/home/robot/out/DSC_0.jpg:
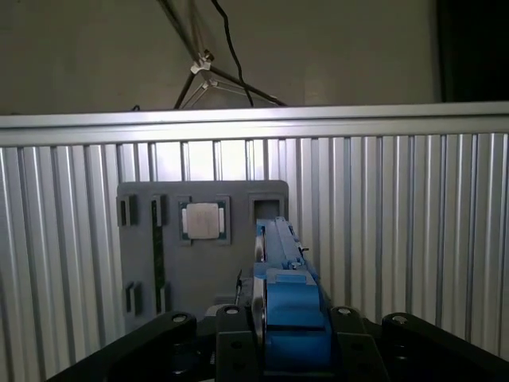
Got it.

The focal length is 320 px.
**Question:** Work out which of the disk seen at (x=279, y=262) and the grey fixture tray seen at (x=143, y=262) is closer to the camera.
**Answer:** The disk.

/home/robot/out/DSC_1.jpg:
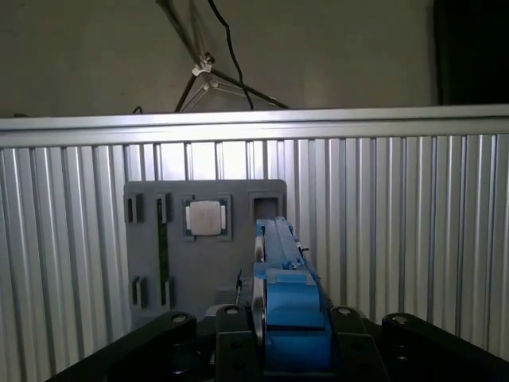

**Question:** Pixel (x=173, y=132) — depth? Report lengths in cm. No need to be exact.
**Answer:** ~40 centimetres.

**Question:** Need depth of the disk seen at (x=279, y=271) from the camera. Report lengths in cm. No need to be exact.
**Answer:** ~13 centimetres.

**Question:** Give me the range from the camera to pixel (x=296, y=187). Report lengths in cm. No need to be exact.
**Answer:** ~41 centimetres.

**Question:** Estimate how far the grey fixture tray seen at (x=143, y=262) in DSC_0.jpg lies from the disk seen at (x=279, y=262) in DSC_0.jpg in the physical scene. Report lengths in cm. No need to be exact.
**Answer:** ~27 centimetres.

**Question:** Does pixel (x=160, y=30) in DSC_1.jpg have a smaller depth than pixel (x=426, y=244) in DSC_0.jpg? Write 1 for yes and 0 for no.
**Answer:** 0

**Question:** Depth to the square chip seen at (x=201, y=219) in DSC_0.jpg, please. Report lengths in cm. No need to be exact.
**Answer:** ~37 centimetres.

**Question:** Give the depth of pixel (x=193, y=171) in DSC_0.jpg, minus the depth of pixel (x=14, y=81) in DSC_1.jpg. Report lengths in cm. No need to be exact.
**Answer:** -80 centimetres.

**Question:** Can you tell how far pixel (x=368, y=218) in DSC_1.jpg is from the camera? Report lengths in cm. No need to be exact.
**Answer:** ~41 centimetres.

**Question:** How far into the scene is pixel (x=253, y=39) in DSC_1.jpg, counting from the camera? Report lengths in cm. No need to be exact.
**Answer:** ~116 centimetres.

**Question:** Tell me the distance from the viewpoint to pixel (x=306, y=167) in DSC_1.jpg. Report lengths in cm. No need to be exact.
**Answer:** ~41 centimetres.

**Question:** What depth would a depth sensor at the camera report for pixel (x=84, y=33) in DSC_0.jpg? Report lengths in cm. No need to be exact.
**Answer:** ~114 centimetres.

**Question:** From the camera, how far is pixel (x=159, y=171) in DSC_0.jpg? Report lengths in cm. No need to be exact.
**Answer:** ~38 centimetres.

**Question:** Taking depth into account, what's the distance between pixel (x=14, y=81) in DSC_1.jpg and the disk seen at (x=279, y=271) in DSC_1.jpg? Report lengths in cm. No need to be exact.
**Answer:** ~147 centimetres.

